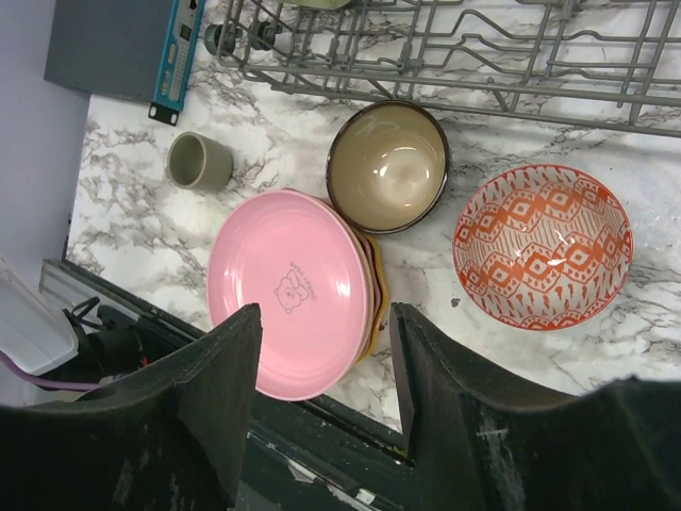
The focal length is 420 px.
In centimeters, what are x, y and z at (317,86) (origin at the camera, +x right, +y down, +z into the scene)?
(-2.8, -18.1, 43.9)

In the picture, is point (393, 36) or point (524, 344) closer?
point (524, 344)

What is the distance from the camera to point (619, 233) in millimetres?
277

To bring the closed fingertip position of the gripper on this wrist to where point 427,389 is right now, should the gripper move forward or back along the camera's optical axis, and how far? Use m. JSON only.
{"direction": "back", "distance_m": 0.057}

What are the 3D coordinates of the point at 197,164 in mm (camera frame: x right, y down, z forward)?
(-183, -117, 519)

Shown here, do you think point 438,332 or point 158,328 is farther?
point 158,328

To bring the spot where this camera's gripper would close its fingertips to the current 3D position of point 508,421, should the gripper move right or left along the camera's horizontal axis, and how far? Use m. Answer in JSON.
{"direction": "right", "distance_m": 0.024}

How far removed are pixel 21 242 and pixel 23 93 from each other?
0.242m

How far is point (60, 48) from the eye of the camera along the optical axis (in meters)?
0.639

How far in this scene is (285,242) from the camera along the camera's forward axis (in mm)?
414

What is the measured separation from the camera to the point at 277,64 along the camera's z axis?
482 millimetres

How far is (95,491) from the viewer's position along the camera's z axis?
0.186ft

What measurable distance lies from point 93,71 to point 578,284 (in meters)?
0.675

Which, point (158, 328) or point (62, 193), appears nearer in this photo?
point (158, 328)

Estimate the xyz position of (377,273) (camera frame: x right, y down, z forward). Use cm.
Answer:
(3.1, 1.4, 39.1)

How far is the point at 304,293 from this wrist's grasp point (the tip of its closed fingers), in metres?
0.260

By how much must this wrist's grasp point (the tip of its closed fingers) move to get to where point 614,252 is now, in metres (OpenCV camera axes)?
(0.193, -0.023, 0.136)

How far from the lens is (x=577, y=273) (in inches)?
12.50

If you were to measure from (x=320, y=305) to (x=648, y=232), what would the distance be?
0.272 m

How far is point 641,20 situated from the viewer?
0.310m

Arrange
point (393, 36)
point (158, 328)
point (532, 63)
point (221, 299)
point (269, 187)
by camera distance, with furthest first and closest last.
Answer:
1. point (158, 328)
2. point (269, 187)
3. point (221, 299)
4. point (393, 36)
5. point (532, 63)

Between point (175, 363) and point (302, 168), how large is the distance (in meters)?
0.390

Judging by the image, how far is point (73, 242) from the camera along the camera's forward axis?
0.697 m

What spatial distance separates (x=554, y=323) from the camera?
0.292m

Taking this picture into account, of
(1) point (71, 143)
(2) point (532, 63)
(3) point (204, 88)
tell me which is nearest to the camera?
(2) point (532, 63)

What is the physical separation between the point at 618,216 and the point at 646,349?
11.2 centimetres

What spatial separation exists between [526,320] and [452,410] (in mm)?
262
